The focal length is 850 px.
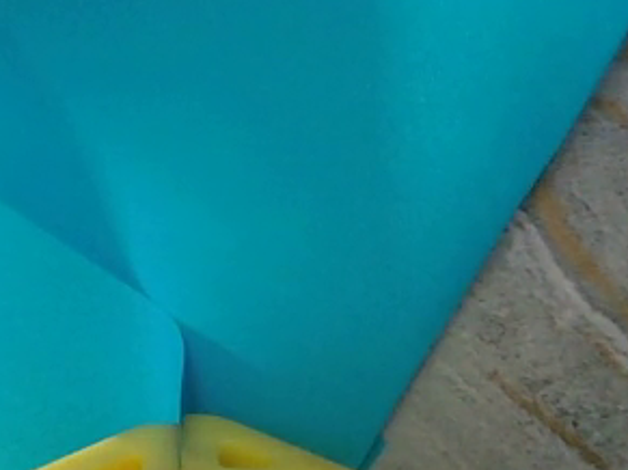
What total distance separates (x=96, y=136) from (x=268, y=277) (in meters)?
0.03

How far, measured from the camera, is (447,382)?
0.289ft

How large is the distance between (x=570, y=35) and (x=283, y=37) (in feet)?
0.09

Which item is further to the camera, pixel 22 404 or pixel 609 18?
pixel 22 404

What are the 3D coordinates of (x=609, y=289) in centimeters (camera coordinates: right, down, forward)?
(2.6, 0.5, 8.2)

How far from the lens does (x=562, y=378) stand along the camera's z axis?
8.4 cm

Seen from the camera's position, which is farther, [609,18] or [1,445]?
[1,445]

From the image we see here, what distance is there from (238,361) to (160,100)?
1.20 inches

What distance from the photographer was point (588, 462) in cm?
8.4

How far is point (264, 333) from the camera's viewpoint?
9.3 centimetres

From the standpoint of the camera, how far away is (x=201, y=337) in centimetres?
9.5

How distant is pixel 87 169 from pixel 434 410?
47 mm

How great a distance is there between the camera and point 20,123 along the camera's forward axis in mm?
103

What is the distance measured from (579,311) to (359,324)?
2.1 cm

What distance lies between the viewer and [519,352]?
0.09m

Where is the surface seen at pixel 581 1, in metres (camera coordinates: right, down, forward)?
(0.024, -0.021, 0.080)

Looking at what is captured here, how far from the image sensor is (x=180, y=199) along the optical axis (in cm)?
9.5

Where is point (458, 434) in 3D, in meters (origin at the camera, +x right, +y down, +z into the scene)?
(0.014, 0.019, 0.088)

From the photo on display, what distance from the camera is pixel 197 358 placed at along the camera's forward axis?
9.6cm

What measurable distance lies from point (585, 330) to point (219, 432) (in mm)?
37
